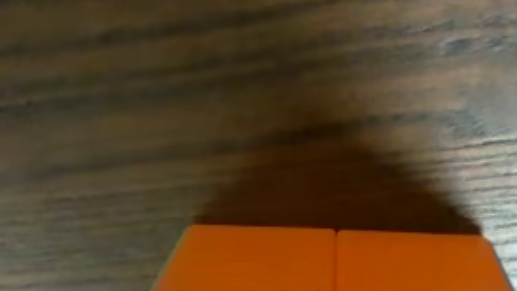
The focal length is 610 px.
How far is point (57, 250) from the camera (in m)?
0.107
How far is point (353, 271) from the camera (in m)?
0.087
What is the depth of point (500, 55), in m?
0.090
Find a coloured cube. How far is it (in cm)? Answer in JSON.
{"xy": [406, 273], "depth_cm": 8.8}
